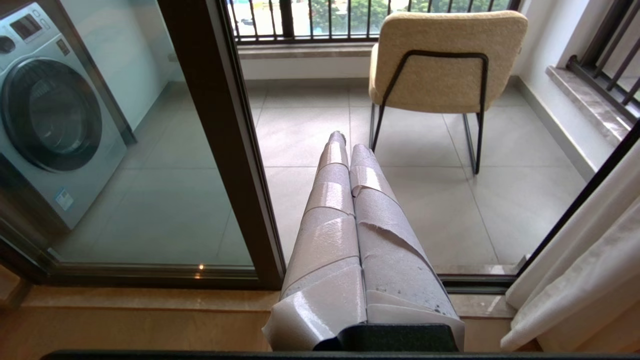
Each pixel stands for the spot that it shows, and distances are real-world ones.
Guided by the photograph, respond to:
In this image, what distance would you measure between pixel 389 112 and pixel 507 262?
101.9 centimetres

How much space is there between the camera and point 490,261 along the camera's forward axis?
3.991 feet

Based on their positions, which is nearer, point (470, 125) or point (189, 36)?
point (189, 36)

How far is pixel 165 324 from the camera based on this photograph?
112.1cm

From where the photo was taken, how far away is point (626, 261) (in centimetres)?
57.3

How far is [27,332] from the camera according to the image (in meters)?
1.100

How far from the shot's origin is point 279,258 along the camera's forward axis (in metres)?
1.074

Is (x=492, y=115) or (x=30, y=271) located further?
(x=492, y=115)

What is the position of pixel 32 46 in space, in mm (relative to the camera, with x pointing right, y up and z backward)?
(-495, 240, -559)

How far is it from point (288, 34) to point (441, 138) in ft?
3.736

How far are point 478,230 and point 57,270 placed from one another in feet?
5.281

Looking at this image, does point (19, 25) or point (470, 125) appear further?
point (470, 125)

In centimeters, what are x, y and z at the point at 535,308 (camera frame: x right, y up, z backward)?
(55.7, -31.7, -82.4)

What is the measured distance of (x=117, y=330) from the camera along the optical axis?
3.623ft

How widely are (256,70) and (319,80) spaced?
41.6cm

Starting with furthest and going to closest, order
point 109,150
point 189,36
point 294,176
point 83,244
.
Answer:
point 294,176 > point 83,244 > point 109,150 > point 189,36

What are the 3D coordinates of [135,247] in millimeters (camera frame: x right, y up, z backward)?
(-591, -202, -1047)

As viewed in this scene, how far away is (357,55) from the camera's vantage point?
6.563 feet

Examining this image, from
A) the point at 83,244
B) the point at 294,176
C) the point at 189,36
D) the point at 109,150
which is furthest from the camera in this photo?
the point at 294,176

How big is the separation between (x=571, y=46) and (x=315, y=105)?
1312mm

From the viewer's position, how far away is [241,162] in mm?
716

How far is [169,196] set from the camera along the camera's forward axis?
0.845 meters

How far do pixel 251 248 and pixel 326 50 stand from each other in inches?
57.14
